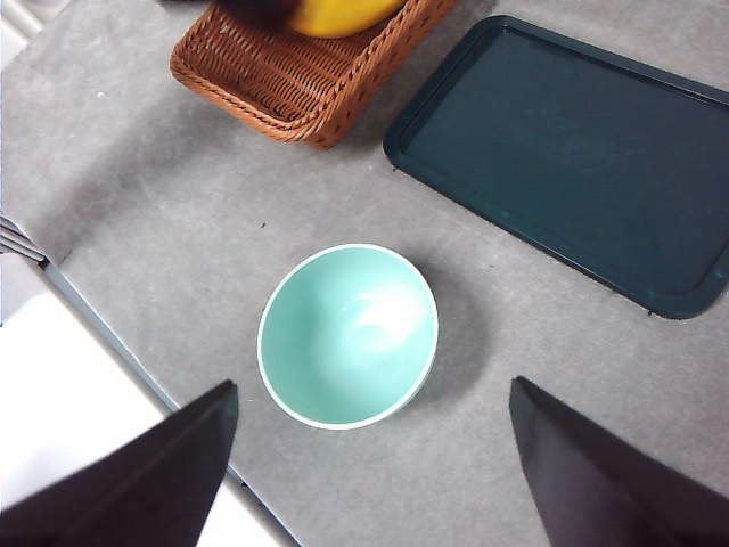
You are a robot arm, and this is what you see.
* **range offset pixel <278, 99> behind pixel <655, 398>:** 18 cm
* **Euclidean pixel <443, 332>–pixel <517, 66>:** 23 cm
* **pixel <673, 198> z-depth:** 34 cm
